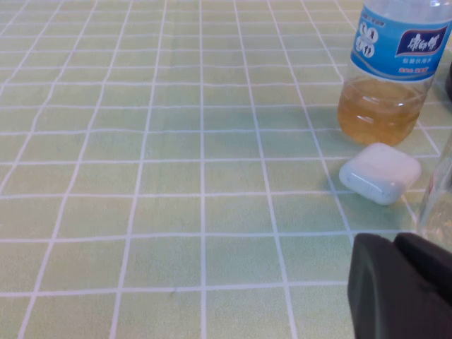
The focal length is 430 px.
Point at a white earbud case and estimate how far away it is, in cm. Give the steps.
Location: (381, 171)
Edges: (352, 159), (408, 187)
Span in pixels = √((408 - 352)² + (187 - 159)²) = 63 px
Real span ≈ 4.2 cm
Depth = focal length × real span / span in pixels = 430 × 4.2 / 63 = 28.7 cm
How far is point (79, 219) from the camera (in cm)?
28.9
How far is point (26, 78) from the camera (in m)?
0.429
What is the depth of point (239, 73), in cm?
44.6
